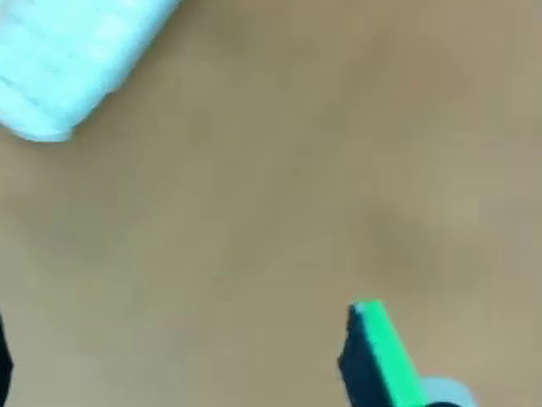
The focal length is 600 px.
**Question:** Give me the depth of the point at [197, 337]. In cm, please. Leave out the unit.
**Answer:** 41.1

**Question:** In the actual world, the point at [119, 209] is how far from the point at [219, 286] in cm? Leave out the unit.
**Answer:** 9.4

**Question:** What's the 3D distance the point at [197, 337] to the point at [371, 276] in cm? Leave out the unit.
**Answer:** 12.6

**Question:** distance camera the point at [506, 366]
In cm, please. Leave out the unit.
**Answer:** 38.3

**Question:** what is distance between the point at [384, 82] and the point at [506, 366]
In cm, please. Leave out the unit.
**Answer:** 21.7

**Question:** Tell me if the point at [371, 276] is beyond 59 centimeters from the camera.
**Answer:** No

